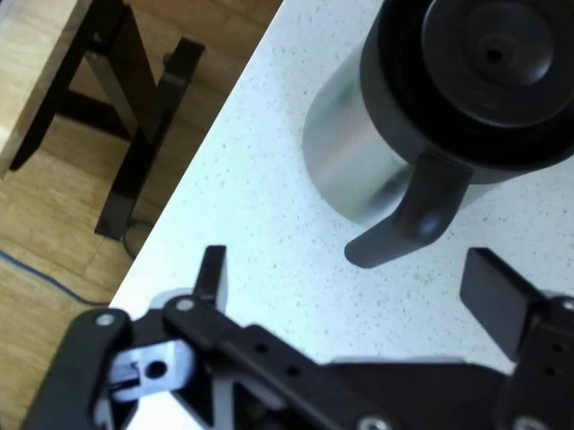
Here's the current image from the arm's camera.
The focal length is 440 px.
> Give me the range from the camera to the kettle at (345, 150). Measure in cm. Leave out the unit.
31.5
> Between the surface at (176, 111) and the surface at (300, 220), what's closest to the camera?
surface at (300, 220)
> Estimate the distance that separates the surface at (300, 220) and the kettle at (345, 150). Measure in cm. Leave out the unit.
9.0
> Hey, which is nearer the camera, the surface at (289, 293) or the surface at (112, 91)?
surface at (289, 293)
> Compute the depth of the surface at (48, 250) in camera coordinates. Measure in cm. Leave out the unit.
120.8
